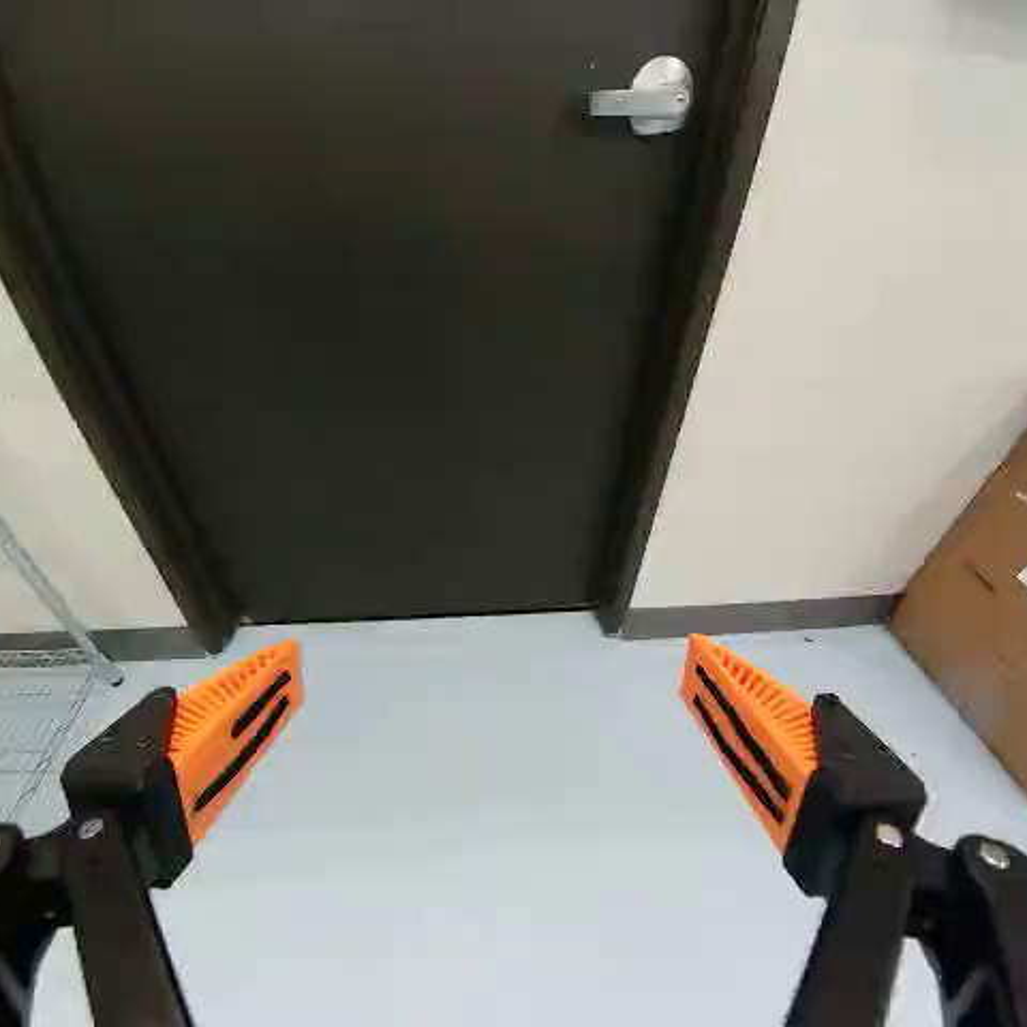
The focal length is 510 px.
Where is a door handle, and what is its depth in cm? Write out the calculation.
Location: (647, 97)
Edge pixels: (589, 96), (692, 96)
Span in pixels = 692 - 589 = 103 px
True span ≈ 13.1 cm
Distance from the camera = focal length * true span / span in pixels = 510 * 13.1 / 103 = 64.9 cm
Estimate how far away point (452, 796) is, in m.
0.961
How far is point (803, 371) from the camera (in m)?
0.861
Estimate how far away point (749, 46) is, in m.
0.592
